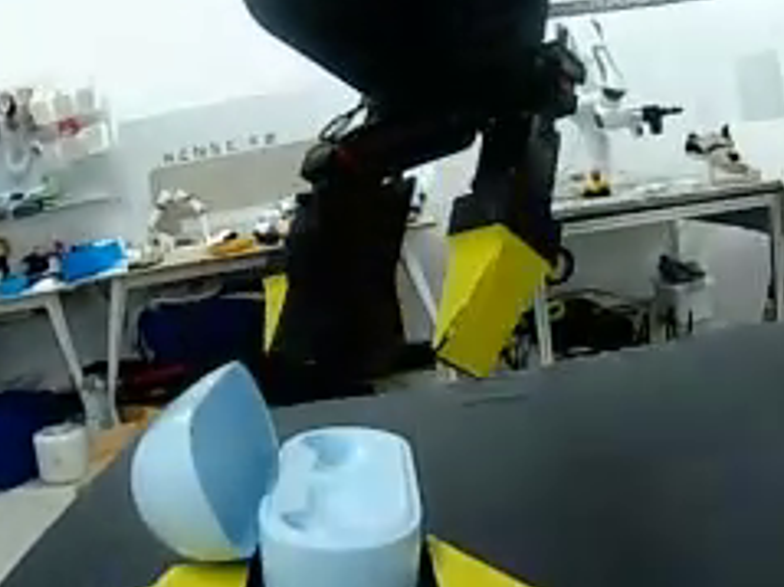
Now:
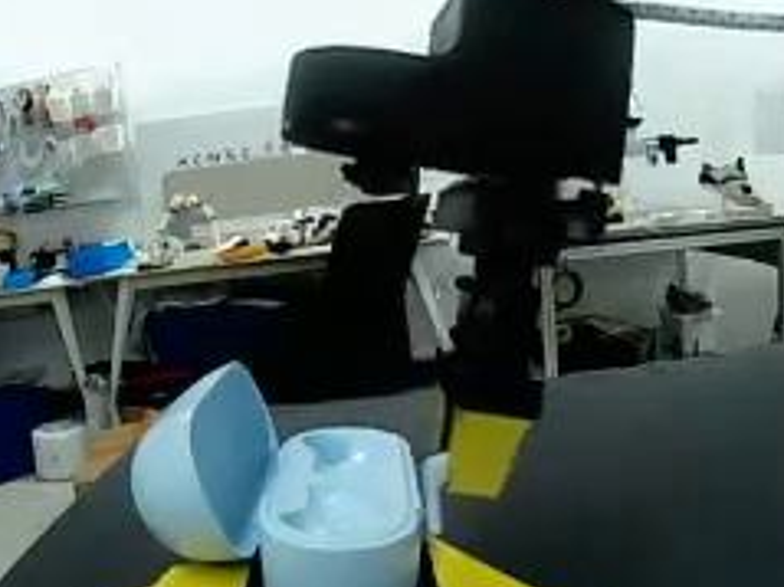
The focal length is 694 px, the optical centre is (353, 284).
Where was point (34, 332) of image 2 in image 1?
[31, 337]
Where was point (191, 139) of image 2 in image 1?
[176, 134]
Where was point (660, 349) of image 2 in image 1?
[655, 320]
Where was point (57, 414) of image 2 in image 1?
[57, 418]
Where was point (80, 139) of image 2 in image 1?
[65, 141]
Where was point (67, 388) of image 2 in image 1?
[66, 391]
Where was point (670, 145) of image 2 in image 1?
[655, 116]
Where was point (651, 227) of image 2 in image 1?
[639, 200]
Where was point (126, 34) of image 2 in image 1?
[105, 34]
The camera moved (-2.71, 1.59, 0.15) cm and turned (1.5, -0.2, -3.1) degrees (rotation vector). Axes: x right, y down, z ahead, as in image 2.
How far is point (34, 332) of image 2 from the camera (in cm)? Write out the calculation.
In image 1: (31, 337)
Lens distortion: too large to triangulate
Depth: about 302.5 cm
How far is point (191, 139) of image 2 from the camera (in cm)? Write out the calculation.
In image 1: (176, 134)
Lens distortion: small
Without the rotation = (176, 134) rotated by (-1.5, 0.2, 3.1) degrees = (187, 144)
Shift in y = 144 - 139 = 5 px, too small to triangulate
Depth: about 307.0 cm
